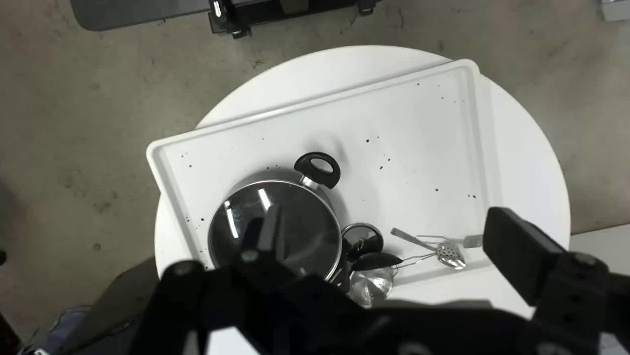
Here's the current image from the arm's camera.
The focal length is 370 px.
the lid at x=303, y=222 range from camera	72.9 cm
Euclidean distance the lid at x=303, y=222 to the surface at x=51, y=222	151.5 cm
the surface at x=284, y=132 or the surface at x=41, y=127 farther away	The surface at x=41, y=127
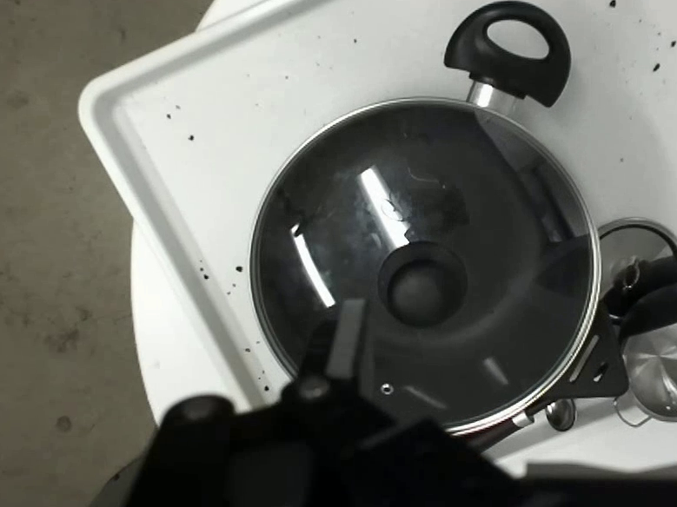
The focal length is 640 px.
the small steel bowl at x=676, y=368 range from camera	46.5 cm
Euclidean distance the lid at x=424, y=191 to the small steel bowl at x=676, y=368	24.0 cm
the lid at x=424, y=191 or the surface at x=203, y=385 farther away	The surface at x=203, y=385
